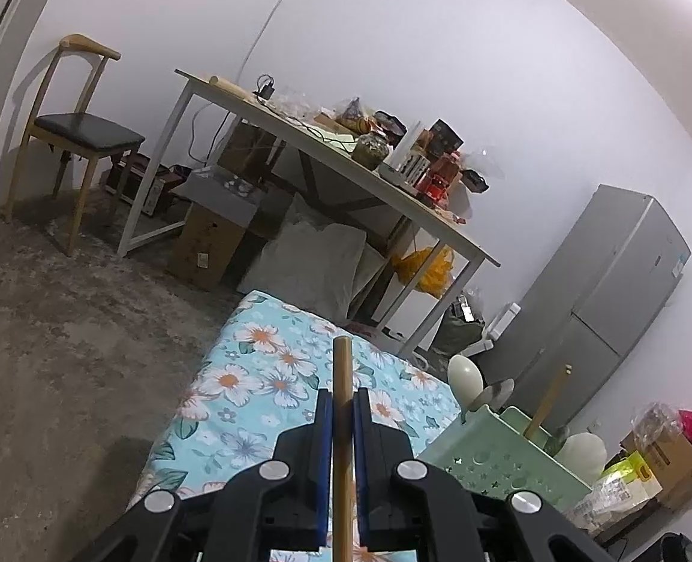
Operator: How far away from the viewer does the point at (557, 131) sit? Report lengths in cm. Return JSON.
Robot: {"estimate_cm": 208}
Operator: farther from camera: the point at (192, 401) than the point at (264, 23)? Return JSON.
Robot: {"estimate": false}
Operator: depth of the point at (266, 249)
Report lengths in cm. Return JSON.
Robot: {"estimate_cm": 145}
Operator: Which has the lower depth value, the point at (626, 133) or the point at (644, 226)? Return JSON.
Robot: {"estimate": "point at (644, 226)"}
Operator: how far between the point at (557, 131) and the point at (644, 226)
Report lengths in cm. Return JSON.
Robot: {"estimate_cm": 89}
Operator: For this image, determine the depth of the point at (361, 126). Report lengths in cm. Return JSON.
Robot: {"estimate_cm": 183}
Operator: Now find how far the point at (192, 401) is from the point at (264, 23). Report lengths in cm. Return JSON.
Robot: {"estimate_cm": 259}
Operator: Estimate how far the point at (361, 126) lies from the point at (626, 133) in the physical scene. Report lengths in cm. Return JSON.
Robot: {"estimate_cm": 203}
